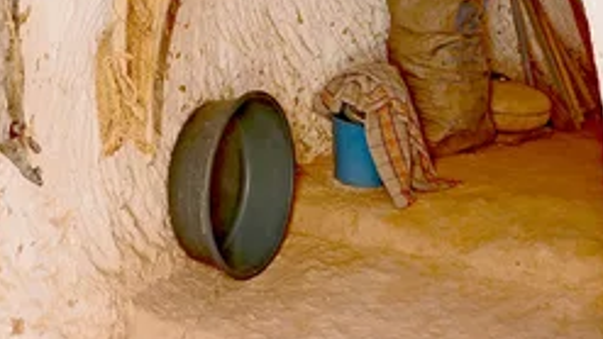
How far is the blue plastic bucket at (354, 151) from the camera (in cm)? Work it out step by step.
Opposite edges: (338, 114), (362, 189)
Actual size ≈ 26.0 cm
Size in the image = sqrt((362 - 338)^2 + (189 - 114)^2) = 79 px
Focal length ≈ 1220 px
Distance from the camera = focal length * actual size / size in the image = 1220 * 26.0 / 79 = 401.5 cm
